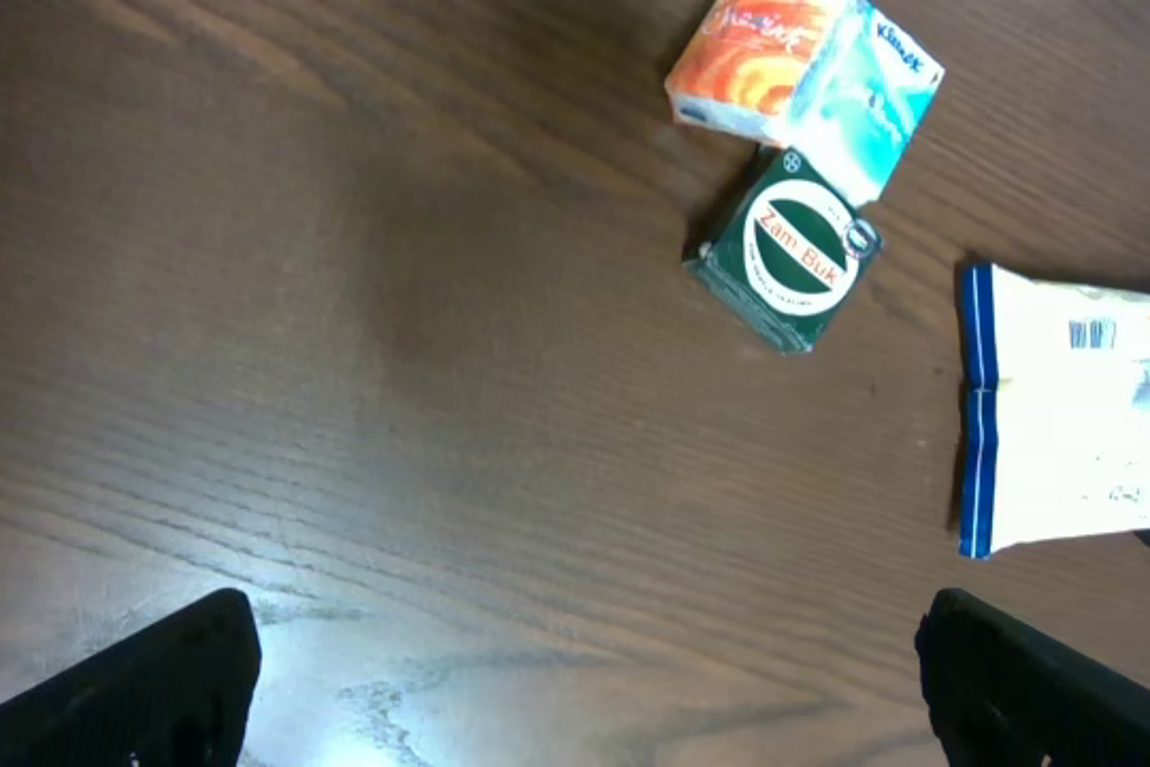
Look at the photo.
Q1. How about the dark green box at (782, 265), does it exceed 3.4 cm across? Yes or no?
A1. yes

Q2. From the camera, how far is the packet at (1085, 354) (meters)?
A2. Roughly 0.344 m.

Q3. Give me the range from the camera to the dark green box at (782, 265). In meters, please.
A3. 0.285 m.

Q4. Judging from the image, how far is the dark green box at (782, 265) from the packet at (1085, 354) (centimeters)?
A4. approx 18.3 cm

